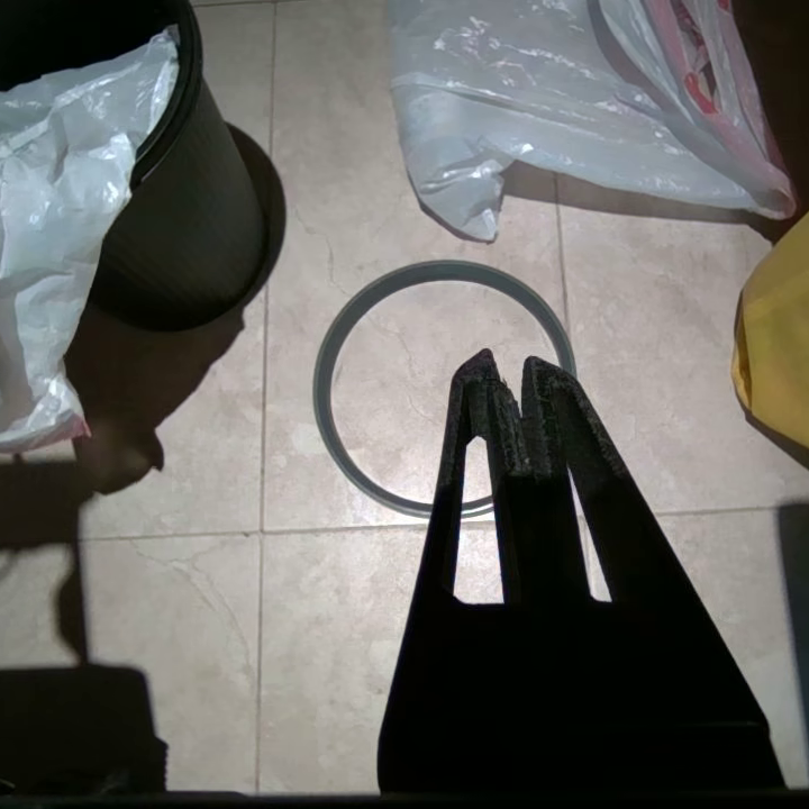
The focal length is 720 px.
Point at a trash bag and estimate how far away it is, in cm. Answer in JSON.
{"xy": [587, 88], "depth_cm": 69.5}
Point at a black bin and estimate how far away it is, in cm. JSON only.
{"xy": [182, 254], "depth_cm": 59.0}
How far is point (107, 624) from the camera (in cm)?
65.2
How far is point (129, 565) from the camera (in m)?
0.664
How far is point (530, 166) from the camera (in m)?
0.742
